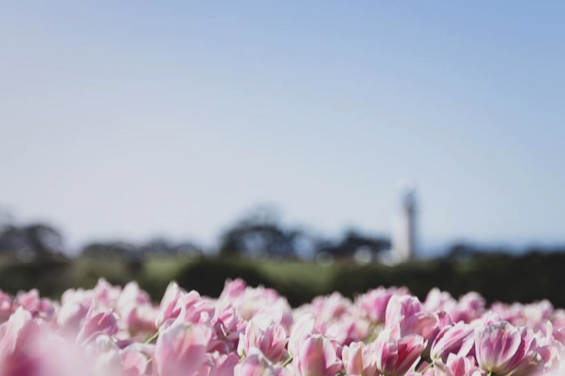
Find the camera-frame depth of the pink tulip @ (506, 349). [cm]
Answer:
The depth is 108.8 cm.
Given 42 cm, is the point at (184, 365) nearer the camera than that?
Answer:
no
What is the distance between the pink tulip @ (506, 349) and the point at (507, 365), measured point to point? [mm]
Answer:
About 15 mm, straight-line.
